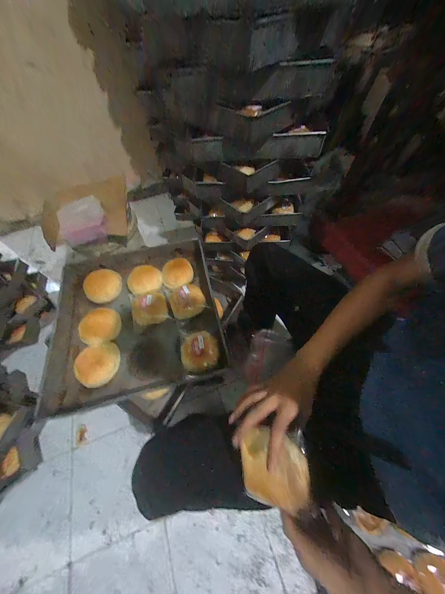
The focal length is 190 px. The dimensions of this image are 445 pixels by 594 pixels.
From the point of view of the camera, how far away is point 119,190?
0.733 m

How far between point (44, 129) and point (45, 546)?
1.755 m

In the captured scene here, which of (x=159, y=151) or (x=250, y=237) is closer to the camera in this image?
(x=250, y=237)

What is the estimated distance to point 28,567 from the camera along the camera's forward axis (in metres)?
0.571

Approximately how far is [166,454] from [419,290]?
20.95 inches

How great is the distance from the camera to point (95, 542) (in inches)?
23.18

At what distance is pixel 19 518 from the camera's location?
61.7cm

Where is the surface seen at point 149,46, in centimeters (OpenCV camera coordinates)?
(-19.9, -67.9, 51.0)

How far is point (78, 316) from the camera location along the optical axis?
1.703 ft

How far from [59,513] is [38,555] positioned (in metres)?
0.093

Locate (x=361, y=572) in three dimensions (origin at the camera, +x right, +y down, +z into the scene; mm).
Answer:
(160, 316, 216)

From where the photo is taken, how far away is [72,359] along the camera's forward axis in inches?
18.86

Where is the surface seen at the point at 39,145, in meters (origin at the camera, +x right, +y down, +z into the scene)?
(-1.021, -0.846, 1.050)

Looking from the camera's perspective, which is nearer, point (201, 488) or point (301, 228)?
point (201, 488)

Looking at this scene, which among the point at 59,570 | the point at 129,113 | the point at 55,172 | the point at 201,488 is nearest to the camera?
the point at 201,488

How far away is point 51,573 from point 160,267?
0.985 m

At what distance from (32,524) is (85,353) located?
0.704 m

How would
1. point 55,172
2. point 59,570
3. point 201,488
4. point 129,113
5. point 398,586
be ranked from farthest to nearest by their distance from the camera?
point 55,172 → point 129,113 → point 59,570 → point 201,488 → point 398,586

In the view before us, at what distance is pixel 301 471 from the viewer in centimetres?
24.7

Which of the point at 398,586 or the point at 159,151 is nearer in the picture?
the point at 398,586

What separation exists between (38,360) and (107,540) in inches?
28.75

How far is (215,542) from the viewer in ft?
1.910

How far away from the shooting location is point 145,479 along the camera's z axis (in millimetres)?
330
